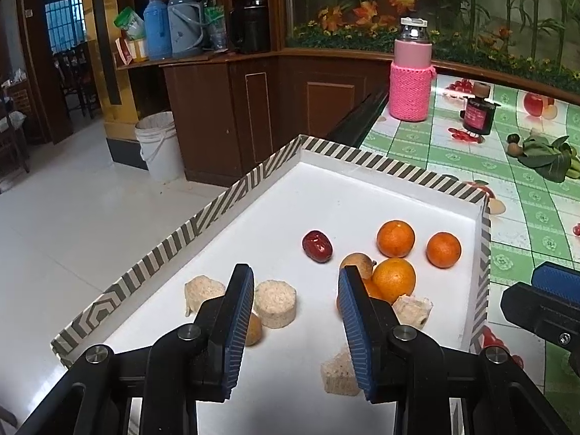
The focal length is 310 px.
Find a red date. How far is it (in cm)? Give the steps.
Location: (316, 245)
Opposite edges: (306, 234), (330, 258)
Size in the image = √((330 - 306)² + (258 - 234)²) = 34 px
Actual size ≈ 2.7 cm
Depth = focal length · actual size / size in the image = 310 · 2.7 / 34 = 24.6 cm
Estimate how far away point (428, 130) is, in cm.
49.6
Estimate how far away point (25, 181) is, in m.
2.015
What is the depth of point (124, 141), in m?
1.921
